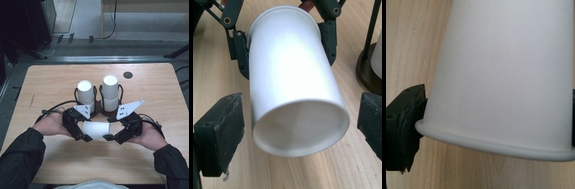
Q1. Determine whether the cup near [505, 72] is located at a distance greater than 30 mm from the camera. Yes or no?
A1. Yes.

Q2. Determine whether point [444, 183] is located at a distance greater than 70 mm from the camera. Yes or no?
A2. Yes.

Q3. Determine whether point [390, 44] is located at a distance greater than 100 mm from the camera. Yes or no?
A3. Yes.

